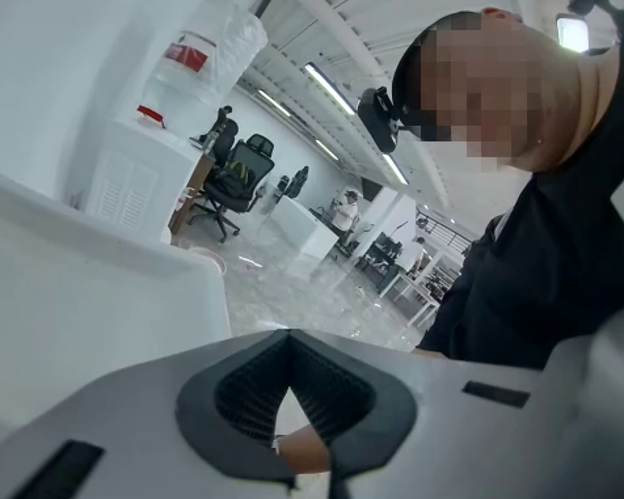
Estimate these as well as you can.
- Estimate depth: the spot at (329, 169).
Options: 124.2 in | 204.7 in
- 204.7 in
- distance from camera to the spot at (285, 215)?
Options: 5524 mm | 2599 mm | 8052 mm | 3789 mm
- 3789 mm
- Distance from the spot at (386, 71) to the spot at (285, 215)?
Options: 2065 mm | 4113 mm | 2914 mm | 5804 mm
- 2914 mm
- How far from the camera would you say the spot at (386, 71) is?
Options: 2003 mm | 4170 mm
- 2003 mm
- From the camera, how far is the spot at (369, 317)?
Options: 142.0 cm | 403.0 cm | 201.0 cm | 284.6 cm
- 284.6 cm
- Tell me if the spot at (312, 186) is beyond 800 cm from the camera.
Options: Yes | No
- No
